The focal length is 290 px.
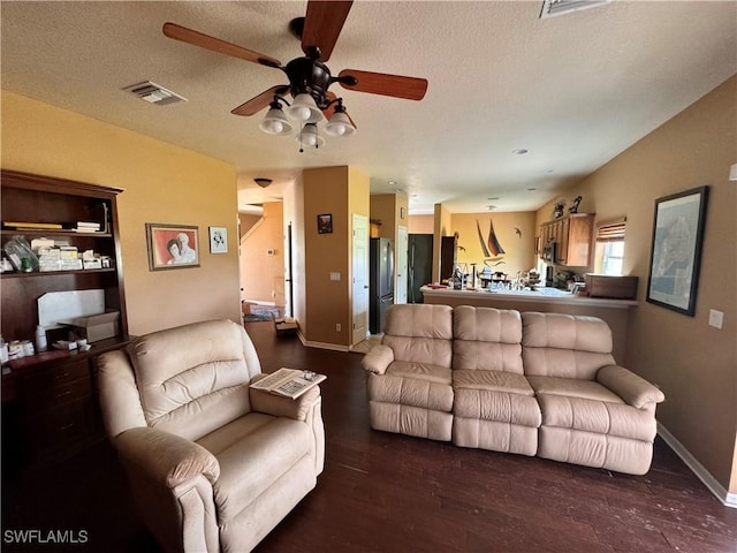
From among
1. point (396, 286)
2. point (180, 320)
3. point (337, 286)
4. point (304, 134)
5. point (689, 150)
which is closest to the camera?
point (304, 134)

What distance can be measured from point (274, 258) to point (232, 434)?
20.9ft

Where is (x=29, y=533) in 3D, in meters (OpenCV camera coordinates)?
(-1.86, 1.41, 1.60)

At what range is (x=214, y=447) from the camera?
5.27ft

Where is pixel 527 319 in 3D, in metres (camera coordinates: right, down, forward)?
(1.49, 0.40, 2.73)

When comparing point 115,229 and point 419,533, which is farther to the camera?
point 115,229

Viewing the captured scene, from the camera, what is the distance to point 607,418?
2002mm

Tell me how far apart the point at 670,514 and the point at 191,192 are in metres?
4.93

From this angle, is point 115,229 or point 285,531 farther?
point 115,229

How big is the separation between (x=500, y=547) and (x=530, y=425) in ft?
2.73

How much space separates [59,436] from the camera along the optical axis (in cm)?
213

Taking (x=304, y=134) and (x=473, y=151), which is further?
(x=473, y=151)

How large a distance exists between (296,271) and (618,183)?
490 cm

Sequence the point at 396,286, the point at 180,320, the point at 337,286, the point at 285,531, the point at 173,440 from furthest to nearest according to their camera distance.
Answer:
1. the point at 396,286
2. the point at 337,286
3. the point at 180,320
4. the point at 285,531
5. the point at 173,440

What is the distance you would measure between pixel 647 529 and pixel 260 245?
792 centimetres

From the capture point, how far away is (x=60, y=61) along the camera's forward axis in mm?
1822

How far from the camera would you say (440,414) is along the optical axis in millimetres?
2277

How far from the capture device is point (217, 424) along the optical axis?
180 centimetres

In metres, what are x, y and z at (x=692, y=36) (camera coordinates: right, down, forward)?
(1.76, -1.30, 1.59)

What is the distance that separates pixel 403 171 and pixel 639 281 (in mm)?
3181

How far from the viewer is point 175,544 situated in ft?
4.20

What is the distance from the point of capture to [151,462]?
4.12 ft

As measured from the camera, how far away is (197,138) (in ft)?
10.2
